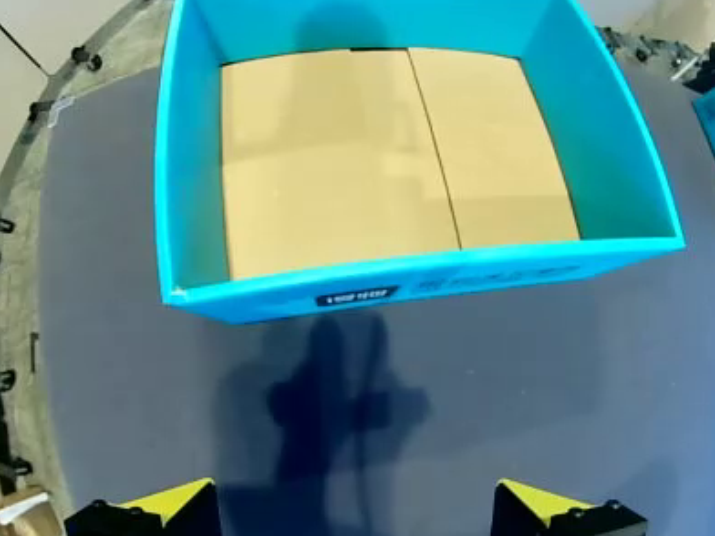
- Camera distance of the cardboard floor at [391, 159] (metres)? Format: JSON
- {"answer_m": 0.37}
- depth of pixel [119, 400]
(in metres) Format: JSON
- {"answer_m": 0.31}
- What's the spatial distance between pixel [95, 68] and the cardboard floor at [391, 159] (metres)? Format: JSON
- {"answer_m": 1.72}
- How much distance lies between pixel [126, 237] and pixel [254, 88], point to point (metres)? Format: JSON
- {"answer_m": 0.20}
